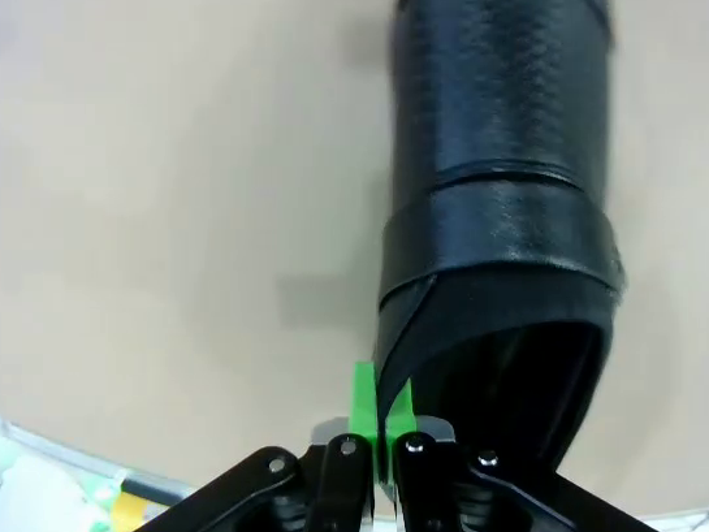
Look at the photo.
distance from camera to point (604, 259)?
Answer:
Around 4.3 inches.
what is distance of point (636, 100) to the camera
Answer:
Around 6.9 inches.
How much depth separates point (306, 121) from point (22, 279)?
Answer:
Around 1.6 inches.
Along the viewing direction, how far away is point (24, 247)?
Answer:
Around 8.9 inches.
